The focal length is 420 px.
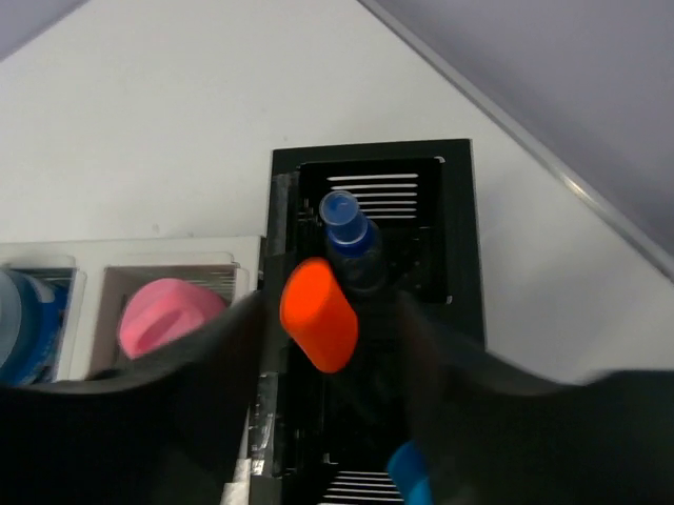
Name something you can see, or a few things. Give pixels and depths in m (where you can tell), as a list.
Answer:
- orange-capped highlighter [319,314]
- blue-capped bottle [345,221]: 0.185 m
- black box [369,147]: 0.221 m
- blue-capped highlighter [409,476]
- pink tube [169,316]: 0.180 m

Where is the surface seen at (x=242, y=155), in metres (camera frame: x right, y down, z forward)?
(-0.095, -0.087, 0.379)

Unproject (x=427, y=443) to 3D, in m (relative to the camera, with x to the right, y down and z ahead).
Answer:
(0.016, 0.039, 0.082)

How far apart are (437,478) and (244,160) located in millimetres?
345

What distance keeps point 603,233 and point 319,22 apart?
32.6 centimetres

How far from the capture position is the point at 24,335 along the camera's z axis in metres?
0.198

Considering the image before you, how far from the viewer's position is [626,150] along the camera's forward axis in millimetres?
323

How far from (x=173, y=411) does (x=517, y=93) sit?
15.73 inches

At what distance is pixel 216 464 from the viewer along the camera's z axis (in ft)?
0.293

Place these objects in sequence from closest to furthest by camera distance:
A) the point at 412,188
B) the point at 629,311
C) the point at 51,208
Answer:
the point at 412,188, the point at 629,311, the point at 51,208

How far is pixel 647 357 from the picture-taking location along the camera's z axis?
29.0 centimetres

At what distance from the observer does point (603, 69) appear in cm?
29.3

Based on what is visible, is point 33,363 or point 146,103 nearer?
point 33,363

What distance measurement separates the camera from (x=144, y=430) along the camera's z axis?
0.193ft

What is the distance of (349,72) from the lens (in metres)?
0.390

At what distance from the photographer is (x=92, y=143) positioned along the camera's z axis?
406 mm

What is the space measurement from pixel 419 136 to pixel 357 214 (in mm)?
203

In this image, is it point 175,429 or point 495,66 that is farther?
point 495,66
